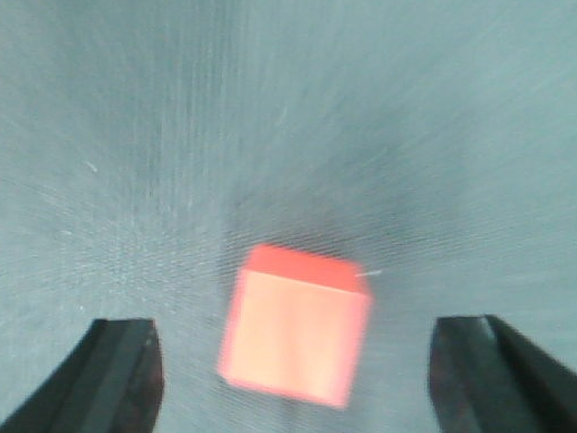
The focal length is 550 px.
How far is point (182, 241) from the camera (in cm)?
19.3
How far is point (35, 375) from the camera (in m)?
0.20
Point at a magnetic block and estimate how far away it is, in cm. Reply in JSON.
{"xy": [294, 339], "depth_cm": 15.9}
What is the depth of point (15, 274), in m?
0.20
